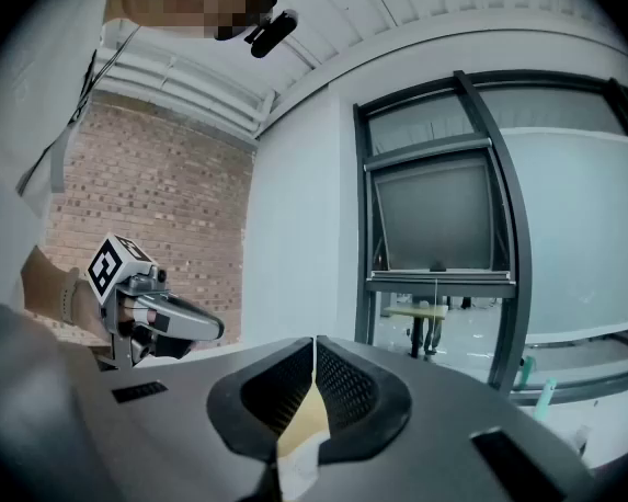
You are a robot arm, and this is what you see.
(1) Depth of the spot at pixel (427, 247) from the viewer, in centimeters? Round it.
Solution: ~85 cm
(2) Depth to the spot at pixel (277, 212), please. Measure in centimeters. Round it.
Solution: ~118 cm
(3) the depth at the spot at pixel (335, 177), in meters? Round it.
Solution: ~0.86 m
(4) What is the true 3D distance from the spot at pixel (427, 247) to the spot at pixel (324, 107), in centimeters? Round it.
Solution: ~116 cm
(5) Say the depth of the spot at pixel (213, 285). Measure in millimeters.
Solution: ~1262 mm
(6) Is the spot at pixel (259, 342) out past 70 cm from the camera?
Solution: yes
